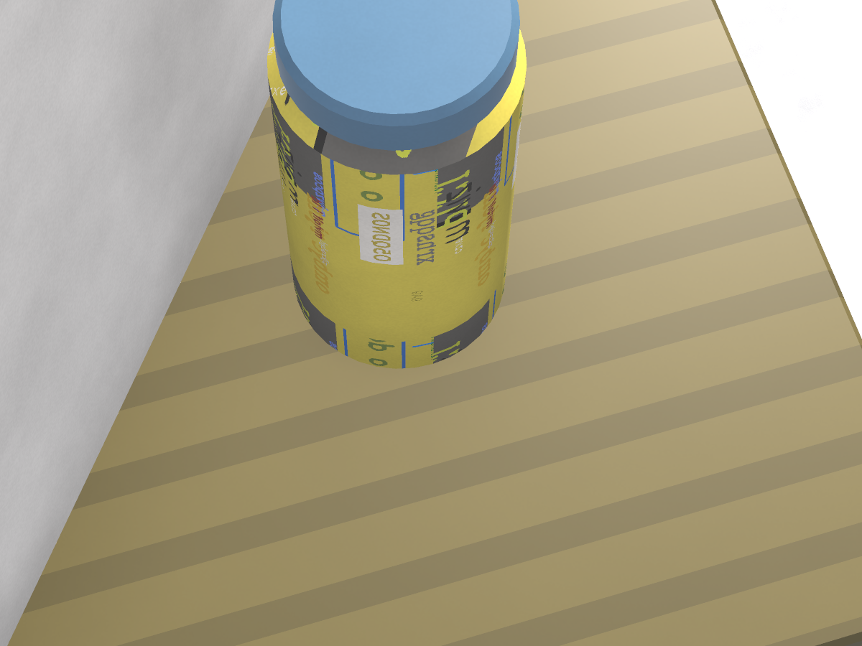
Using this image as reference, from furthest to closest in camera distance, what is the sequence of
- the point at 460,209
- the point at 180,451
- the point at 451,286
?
the point at 180,451
the point at 451,286
the point at 460,209

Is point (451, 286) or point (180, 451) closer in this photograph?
point (451, 286)

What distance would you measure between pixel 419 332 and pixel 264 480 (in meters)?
0.062

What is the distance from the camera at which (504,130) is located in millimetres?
463

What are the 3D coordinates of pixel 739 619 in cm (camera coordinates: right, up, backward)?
(8.5, -8.1, -53.6)

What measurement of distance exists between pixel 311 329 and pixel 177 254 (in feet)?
0.146

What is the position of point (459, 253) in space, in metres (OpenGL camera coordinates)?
(0.007, 0.018, -0.502)

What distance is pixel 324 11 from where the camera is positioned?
0.450 meters

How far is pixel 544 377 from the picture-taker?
22.24 inches

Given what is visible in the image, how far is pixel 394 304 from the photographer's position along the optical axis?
0.520 metres

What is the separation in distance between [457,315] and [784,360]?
101mm

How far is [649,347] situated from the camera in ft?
1.868

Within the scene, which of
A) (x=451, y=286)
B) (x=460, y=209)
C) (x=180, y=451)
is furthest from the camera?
(x=180, y=451)

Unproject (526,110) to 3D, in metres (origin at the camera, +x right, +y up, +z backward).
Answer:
(0.029, 0.066, -0.602)

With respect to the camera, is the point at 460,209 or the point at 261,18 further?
the point at 261,18

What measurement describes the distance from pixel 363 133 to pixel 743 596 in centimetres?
18.2

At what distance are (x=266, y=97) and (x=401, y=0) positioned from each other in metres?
0.156

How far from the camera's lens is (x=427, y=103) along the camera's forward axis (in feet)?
1.444

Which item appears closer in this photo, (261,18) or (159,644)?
(159,644)

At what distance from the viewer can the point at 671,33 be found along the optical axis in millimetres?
615

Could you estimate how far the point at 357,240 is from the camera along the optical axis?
489 mm

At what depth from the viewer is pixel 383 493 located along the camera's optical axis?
55.0 centimetres

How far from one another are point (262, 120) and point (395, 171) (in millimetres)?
154
